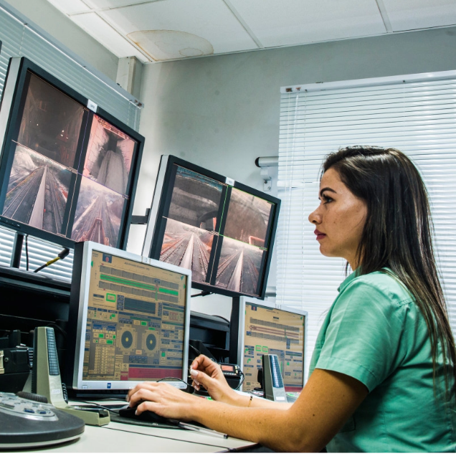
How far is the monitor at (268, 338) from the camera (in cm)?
213.1
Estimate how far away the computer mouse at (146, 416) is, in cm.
109.2
